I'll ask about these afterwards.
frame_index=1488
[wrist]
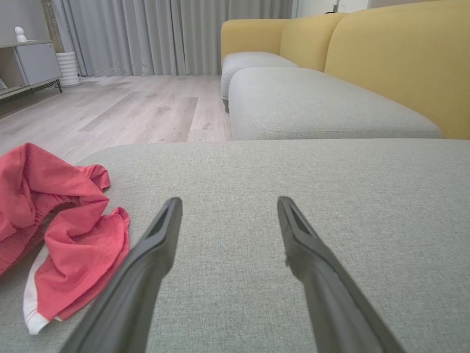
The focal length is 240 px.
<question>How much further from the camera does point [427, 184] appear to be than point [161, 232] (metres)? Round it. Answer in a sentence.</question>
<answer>Depth difference is 0.23 metres.</answer>
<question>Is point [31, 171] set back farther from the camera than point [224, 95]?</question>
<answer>no</answer>
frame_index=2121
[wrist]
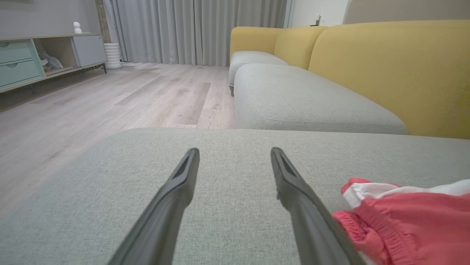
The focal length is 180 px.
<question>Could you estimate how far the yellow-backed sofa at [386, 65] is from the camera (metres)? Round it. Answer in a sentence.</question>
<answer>I'd say 0.75 metres.</answer>
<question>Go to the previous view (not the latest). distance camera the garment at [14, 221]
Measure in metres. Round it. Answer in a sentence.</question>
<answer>That's 0.18 metres.</answer>
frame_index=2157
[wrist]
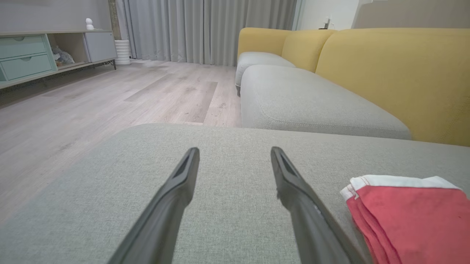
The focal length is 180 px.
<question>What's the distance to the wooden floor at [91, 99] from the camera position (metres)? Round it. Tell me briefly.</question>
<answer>1.49 metres, roughly.</answer>
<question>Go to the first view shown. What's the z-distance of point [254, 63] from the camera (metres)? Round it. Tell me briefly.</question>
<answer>Somewhere near 1.82 metres.</answer>
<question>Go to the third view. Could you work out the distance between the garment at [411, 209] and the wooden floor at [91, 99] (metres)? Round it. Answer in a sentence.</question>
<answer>That's roughly 1.97 metres.</answer>
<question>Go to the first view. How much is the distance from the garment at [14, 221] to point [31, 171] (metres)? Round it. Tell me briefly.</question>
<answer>Estimated: 0.05 metres.</answer>
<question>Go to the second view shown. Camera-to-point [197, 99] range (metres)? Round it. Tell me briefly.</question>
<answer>Roughly 1.69 metres.</answer>
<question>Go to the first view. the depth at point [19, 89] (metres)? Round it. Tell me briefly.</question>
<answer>Looks like 1.95 metres.</answer>
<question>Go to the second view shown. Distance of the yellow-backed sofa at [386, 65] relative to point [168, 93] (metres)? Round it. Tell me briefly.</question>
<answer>1.68 metres</answer>
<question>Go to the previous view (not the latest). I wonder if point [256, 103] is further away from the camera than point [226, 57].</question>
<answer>no</answer>
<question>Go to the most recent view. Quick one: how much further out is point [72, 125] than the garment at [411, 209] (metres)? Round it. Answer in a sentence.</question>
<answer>The gap is 0.92 metres.</answer>
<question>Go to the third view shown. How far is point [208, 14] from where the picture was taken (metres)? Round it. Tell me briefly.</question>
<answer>Around 3.10 metres.</answer>
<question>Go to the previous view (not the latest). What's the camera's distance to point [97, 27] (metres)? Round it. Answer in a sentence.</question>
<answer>It's about 2.56 metres away.</answer>
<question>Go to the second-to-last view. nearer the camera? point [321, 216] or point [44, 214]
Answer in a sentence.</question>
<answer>That would be point [321, 216].</answer>
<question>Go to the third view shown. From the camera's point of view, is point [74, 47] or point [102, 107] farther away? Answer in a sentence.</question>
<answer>Point [74, 47] is farther.</answer>
